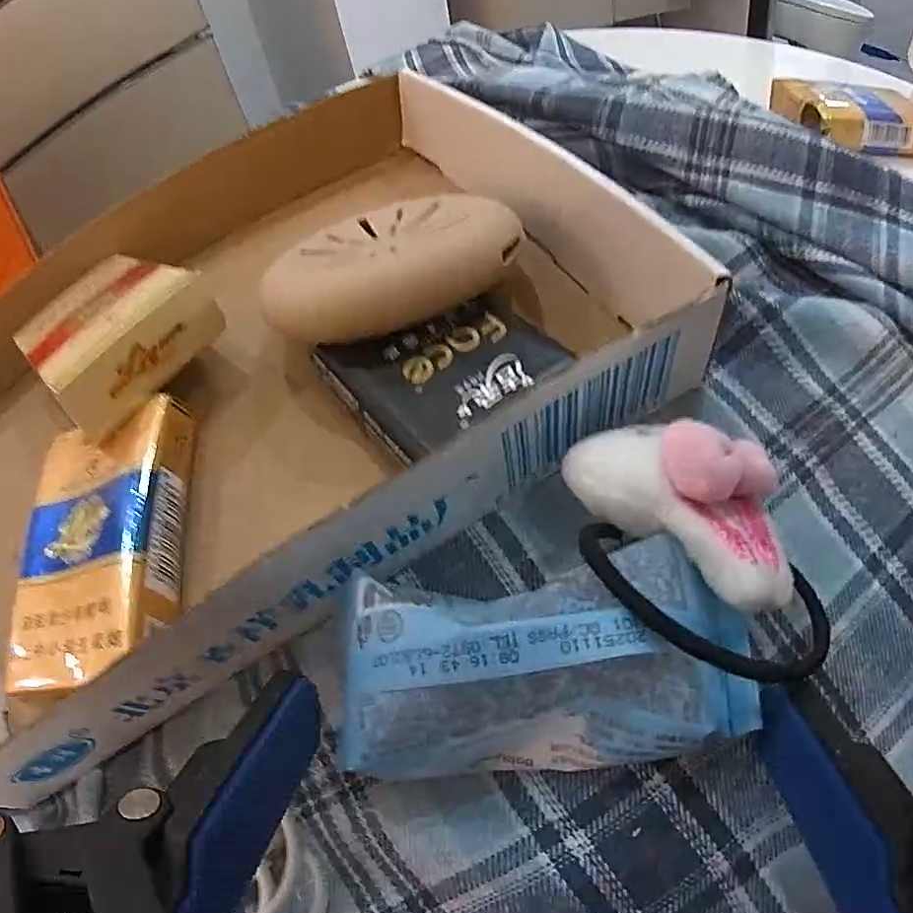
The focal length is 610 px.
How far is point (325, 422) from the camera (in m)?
0.17
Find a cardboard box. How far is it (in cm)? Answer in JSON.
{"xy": [566, 181], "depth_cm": 15.8}
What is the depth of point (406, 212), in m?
0.17
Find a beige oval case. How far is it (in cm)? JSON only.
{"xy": [393, 265], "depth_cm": 14.1}
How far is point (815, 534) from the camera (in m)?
0.14
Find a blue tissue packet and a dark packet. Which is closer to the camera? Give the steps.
Blue tissue packet: pixel (536, 694), depth ~ 10.1 cm
Dark packet: pixel (438, 388), depth ~ 14.0 cm
Depths: 10.1 < 14.0
Answer: blue tissue packet
